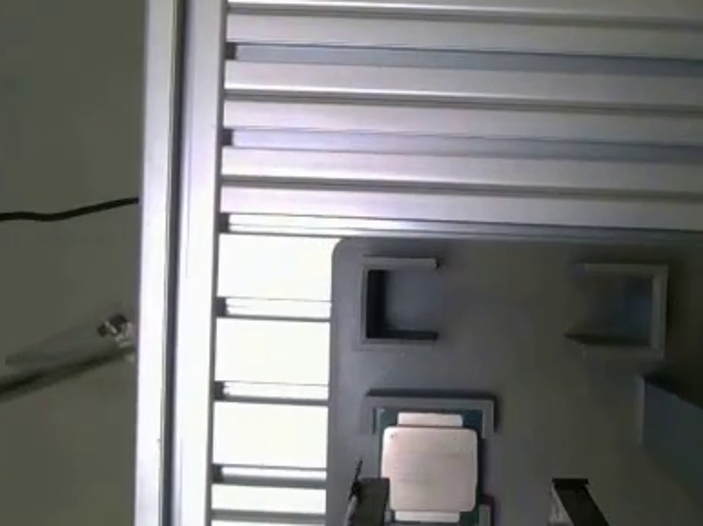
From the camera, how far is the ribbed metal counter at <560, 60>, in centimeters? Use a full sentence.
The ribbed metal counter at <560, 60> appears at a camera distance of 32.7 cm.
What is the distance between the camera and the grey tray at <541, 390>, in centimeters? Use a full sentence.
The depth of the grey tray at <541, 390> is 32.2 cm.
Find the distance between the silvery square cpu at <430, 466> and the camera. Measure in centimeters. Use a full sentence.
Seen from the camera, the silvery square cpu at <430, 466> lies at a depth of 31.2 cm.
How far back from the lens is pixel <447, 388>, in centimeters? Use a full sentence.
Looking through the camera, pixel <447, 388> is about 32.5 cm away.
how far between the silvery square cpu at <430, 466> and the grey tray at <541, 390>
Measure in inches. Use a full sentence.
The real-world distance between the silvery square cpu at <430, 466> and the grey tray at <541, 390> is approximately 2.4 in.
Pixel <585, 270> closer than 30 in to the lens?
Yes.
